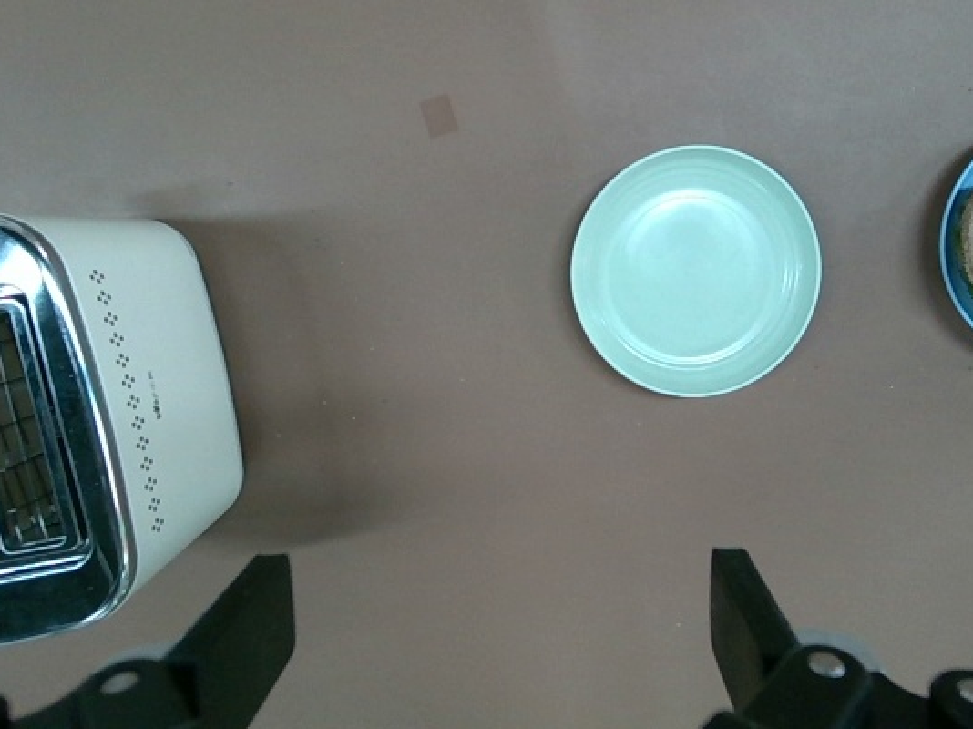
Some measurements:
Lining up with the mint-green plate @ (696, 246) — what's the left/right and up/down move for the gripper?
(A) 0.128 metres to the right, 0.068 metres up
(B) 0.128 metres to the left, 0.068 metres up
(C) 0.128 metres to the right, 0.068 metres down
(D) 0.128 metres to the left, 0.068 metres down
(A) 0.128 metres to the right, 0.068 metres up
I need the approach-axis distance from the fingertips to the mint-green plate @ (696, 246).
(A) 0.877 metres
(B) 0.419 metres
(B) 0.419 metres
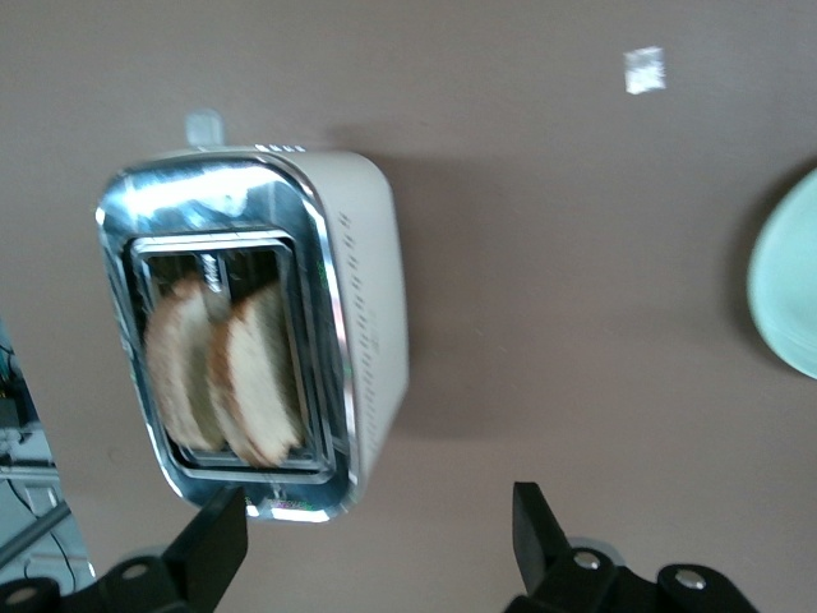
Lining up with the toaster @ (234, 217) — what's the left/right and up/down move for the gripper?
(A) 0.091 metres to the right, 0.105 metres up
(B) 0.091 metres to the left, 0.105 metres down
(C) 0.091 metres to the right, 0.105 metres down
(D) 0.091 metres to the left, 0.105 metres up
(D) 0.091 metres to the left, 0.105 metres up
I need the approach-axis distance from the fingertips to the pale brown-crusted bread slice @ (253, 395).
(A) 0.021 metres
(B) 0.038 metres
(C) 0.123 metres
(D) 0.068 metres
(C) 0.123 metres
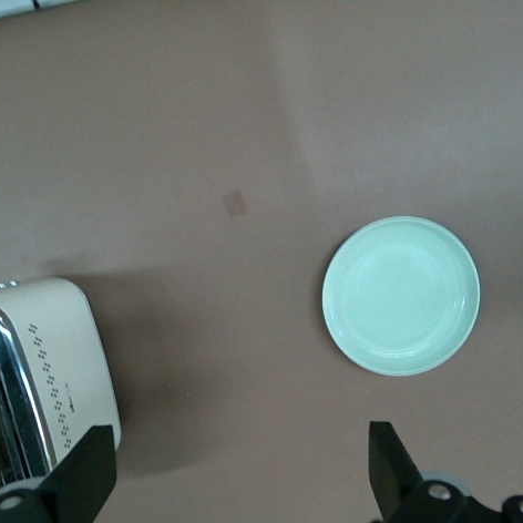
Lining up with the mint-green plate @ (402, 285) — what's the left/right and up/down move for the gripper?
(A) 0.179 metres to the left, 0.009 metres up
(B) 0.179 metres to the right, 0.009 metres up
(B) 0.179 metres to the right, 0.009 metres up
I need the approach-axis distance from the fingertips to the toaster @ (13, 385).
(A) 0.212 metres
(B) 0.106 metres
(A) 0.212 metres
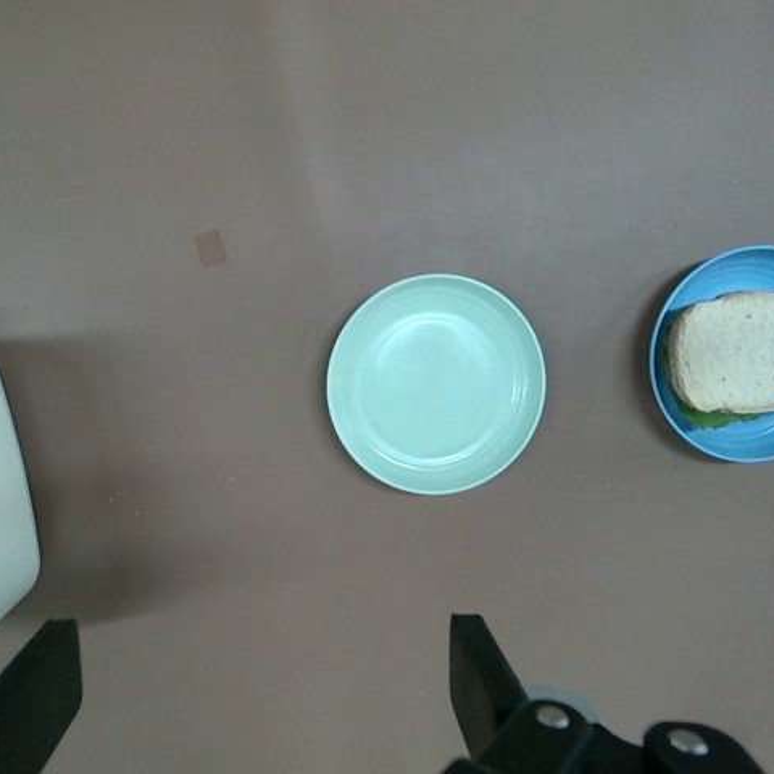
Lining up with the mint-green plate @ (437, 374) — what's the left/right and up/down move for the gripper?
(A) 0.130 metres to the right, 0.043 metres down
(B) 0.130 metres to the left, 0.043 metres up
(C) 0.130 metres to the right, 0.043 metres up
(D) 0.130 metres to the left, 0.043 metres down
(C) 0.130 metres to the right, 0.043 metres up
I need the approach-axis distance from the fingertips to the mint-green plate @ (437, 374).
(A) 0.168 metres
(B) 0.267 metres
(C) 0.424 metres
(D) 0.673 metres
(C) 0.424 metres
